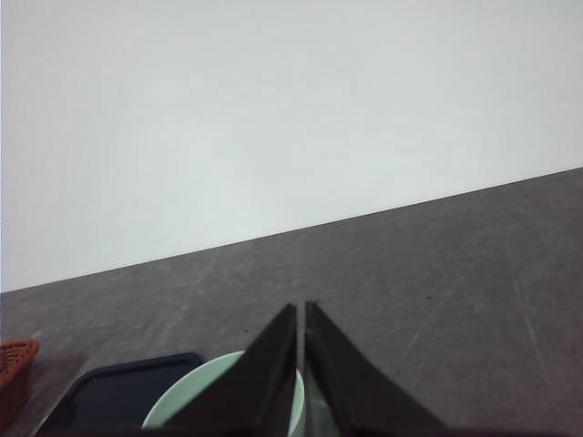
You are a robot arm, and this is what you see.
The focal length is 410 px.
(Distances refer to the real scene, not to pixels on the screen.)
1. Could you work out the distance between pixel (54, 264) and pixel (83, 201)? A rough figure will do. Tell me briefly.
The straight-line distance between pixel (54, 264) and pixel (83, 201) is 162 millimeters.
2. Pixel (138, 420) is how far from pixel (219, 193)? A rough figure will do. Use a full sentence.
The real-world distance between pixel (219, 193) and pixel (138, 420) is approximately 428 millimeters.
3. Which has the larger depth value, pixel (380, 62) or pixel (54, 264)? Use a full sentence.
Ranking pixel (380, 62) and pixel (54, 264) by depth, the farther comes out as pixel (54, 264).
4. what's the real distance pixel (323, 294) to pixel (547, 410)
A rough figure will do. Use a full sentence.
Measured point to point, pixel (323, 294) and pixel (547, 410) are 284 millimeters apart.
5. I'd like the distance from the camera to pixel (83, 201). A rough figure will do. Tell me briefly.
Pixel (83, 201) has a depth from the camera of 785 millimeters.
